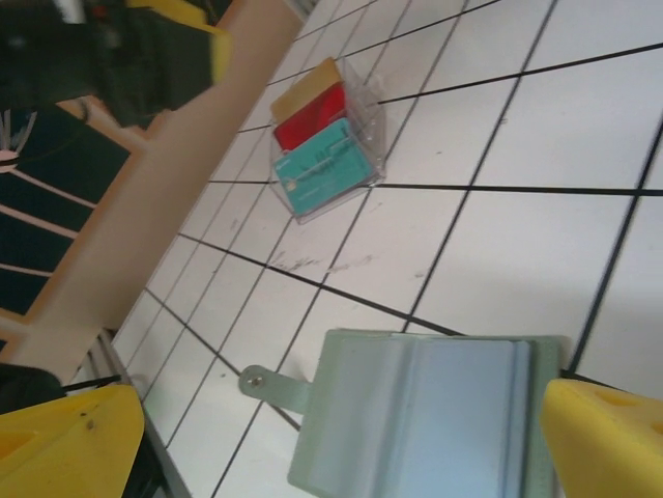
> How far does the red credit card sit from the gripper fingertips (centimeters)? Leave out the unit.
32.5
